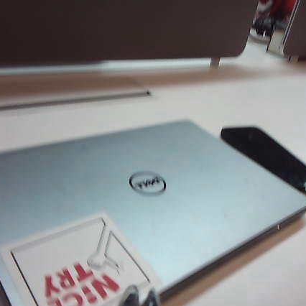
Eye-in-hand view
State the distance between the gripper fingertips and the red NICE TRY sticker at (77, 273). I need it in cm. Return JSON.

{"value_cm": 16.5}

